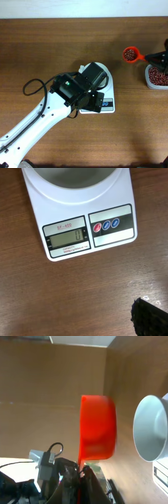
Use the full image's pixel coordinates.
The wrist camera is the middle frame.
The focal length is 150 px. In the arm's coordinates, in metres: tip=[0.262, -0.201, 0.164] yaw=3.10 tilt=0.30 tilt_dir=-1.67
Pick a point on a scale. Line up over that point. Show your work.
Scale: pixel (77, 228)
Spot straight below the gripper: (61, 258)
Offset right in the image: about 0.025 m
Offset up in the image: about 0.048 m
Image right, in the arm's axes = (cos(yaw), sin(yaw)) = (cos(3.10), sin(3.10)) = (-0.999, 0.042)
Image up, in the arm's axes = (-sin(yaw), cos(yaw)) = (-0.042, -0.999)
Move = offset right * image right + offset up * image up = 0.025 * (-0.999, 0.042) + 0.048 * (-0.042, -0.999) = (-0.027, -0.047) m
Goal = tip + move = (0.262, -0.201) + (-0.027, -0.047) = (0.235, -0.248) m
Distance to move = sqrt((-0.027)^2 + (-0.047)^2) = 0.054 m
Lined up before moving (within 0.02 m)? 0.054 >= 0.02, so no
